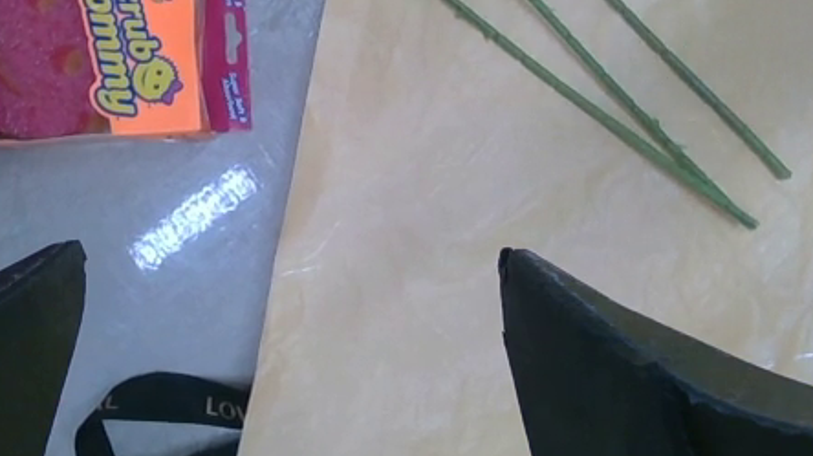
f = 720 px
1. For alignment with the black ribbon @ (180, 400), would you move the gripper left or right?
Going by the photo, left.
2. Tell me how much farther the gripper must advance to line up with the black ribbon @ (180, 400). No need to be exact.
About 7 cm along the axis.
